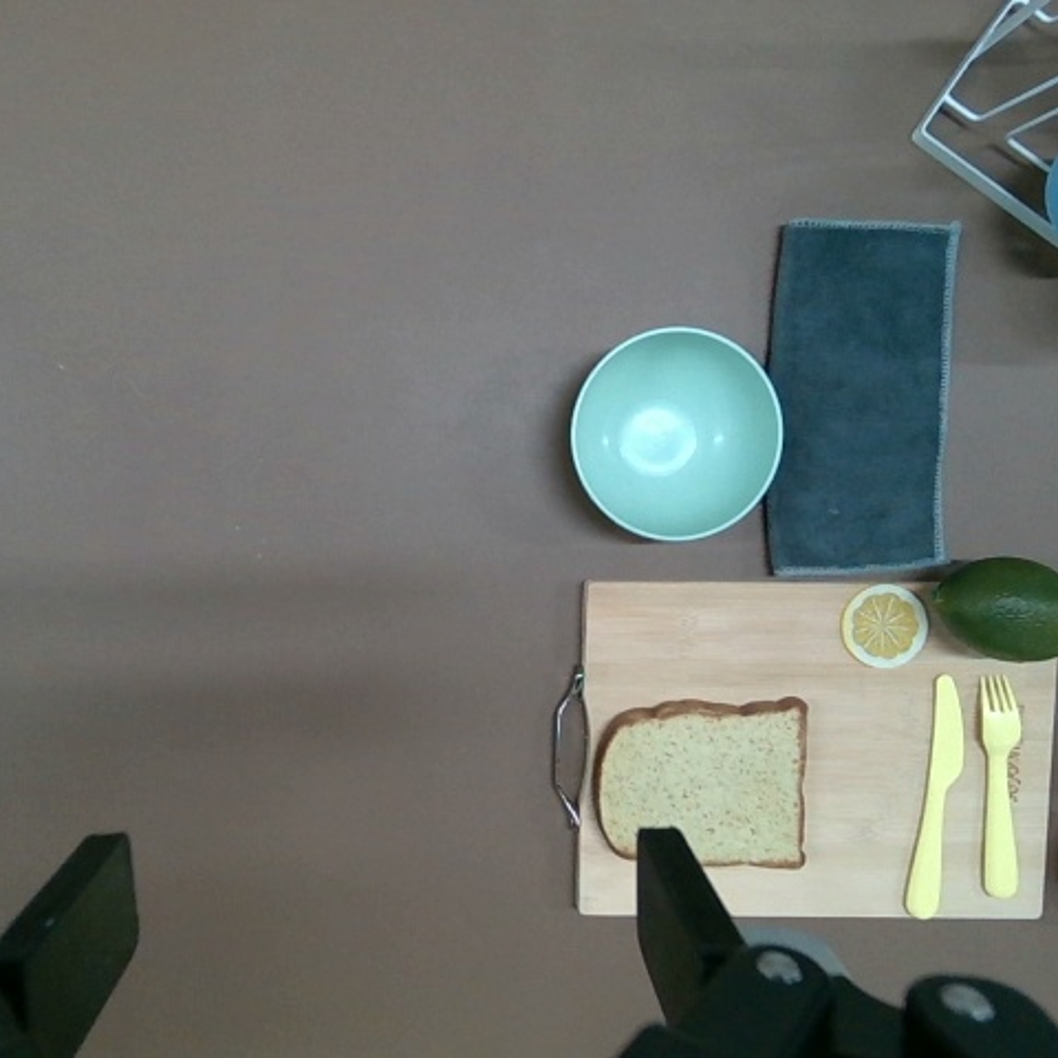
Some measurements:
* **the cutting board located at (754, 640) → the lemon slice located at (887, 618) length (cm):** 9
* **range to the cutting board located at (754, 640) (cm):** 59
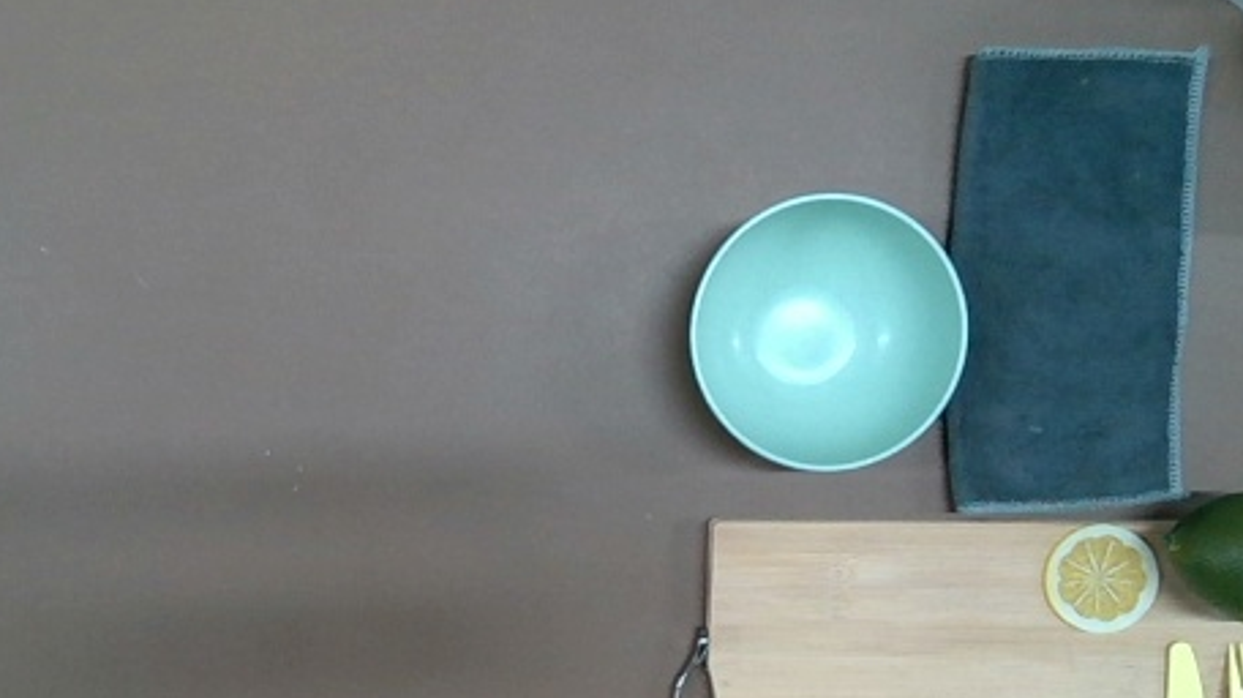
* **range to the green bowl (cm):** 55
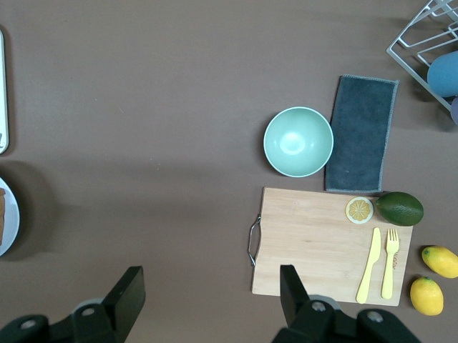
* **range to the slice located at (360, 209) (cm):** 58
